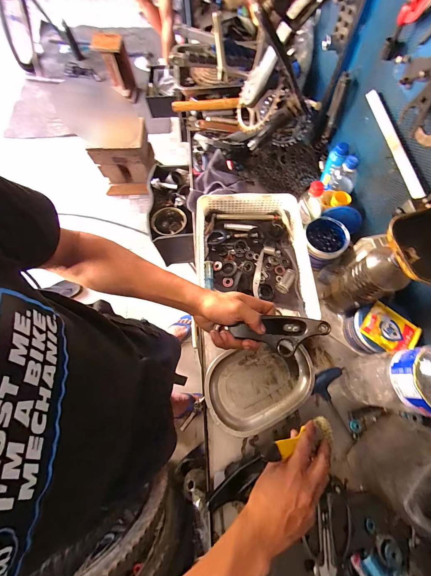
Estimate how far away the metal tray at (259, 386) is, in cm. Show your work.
Endpoints: (204, 388), (313, 388)
Actual size: about 22.2 cm
Size in pixels = 313 - 204 = 109 px
Focal length: about 250 px
Depth = focal length * actual size / size in pixels = 250 * 22.2 / 109 = 50.9 cm
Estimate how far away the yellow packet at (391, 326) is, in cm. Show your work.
Endpoints: (365, 313), (415, 346)
Actual size: about 11.7 cm
Size in pixels = sqrt((415 - 365)^2 + (346 - 313)^2) = 60 px
Depth = focal length * actual size / size in pixels = 250 * 11.7 / 60 = 48.8 cm
